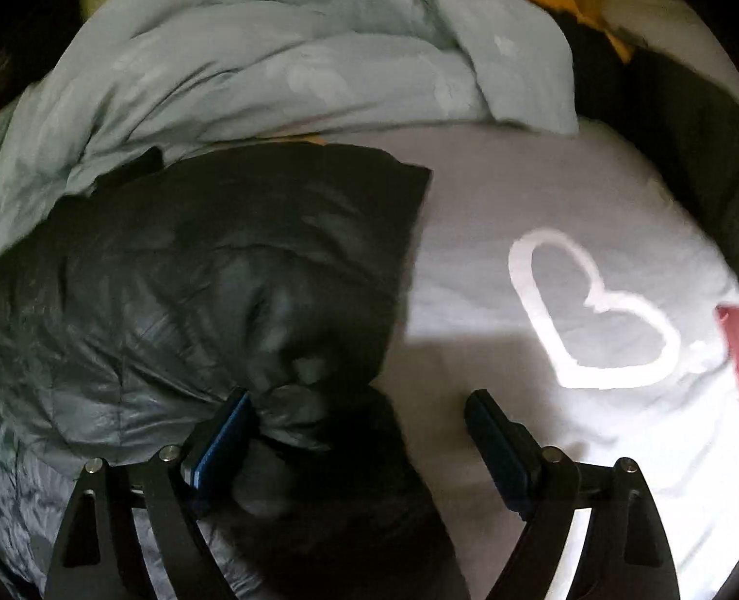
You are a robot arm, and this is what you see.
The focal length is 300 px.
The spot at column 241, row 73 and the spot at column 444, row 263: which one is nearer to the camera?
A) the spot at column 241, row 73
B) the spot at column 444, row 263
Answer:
B
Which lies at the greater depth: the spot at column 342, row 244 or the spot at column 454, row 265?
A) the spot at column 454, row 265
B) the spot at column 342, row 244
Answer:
A
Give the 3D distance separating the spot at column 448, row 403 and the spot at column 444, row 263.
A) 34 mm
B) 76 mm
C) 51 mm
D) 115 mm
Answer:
B
